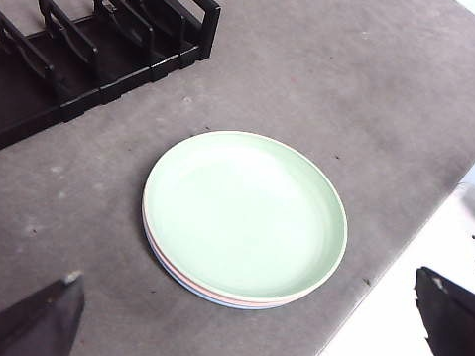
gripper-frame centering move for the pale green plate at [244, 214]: Left by 0.8 centimeters / down by 13.4 centimeters.
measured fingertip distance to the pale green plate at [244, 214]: 35.1 centimeters.
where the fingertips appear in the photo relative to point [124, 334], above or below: Above.
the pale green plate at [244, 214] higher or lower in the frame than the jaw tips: Higher.
